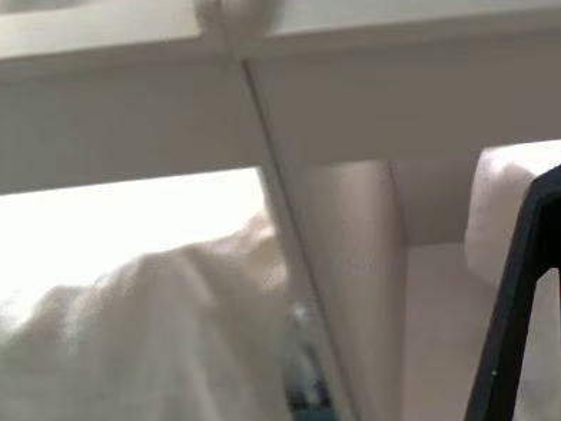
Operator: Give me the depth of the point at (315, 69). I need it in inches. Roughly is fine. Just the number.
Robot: 23
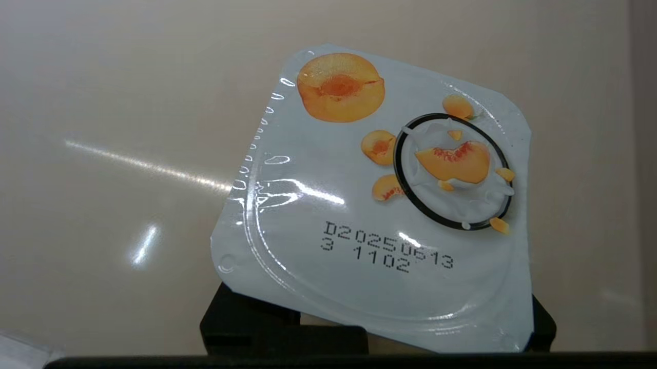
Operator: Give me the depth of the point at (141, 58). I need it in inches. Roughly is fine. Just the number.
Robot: 8
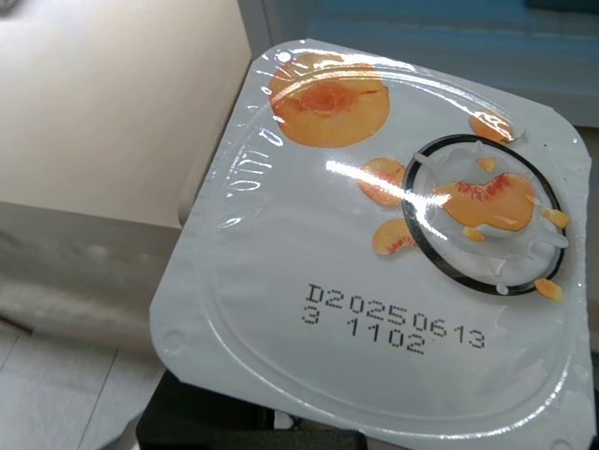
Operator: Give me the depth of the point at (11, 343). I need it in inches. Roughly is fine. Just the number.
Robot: 54
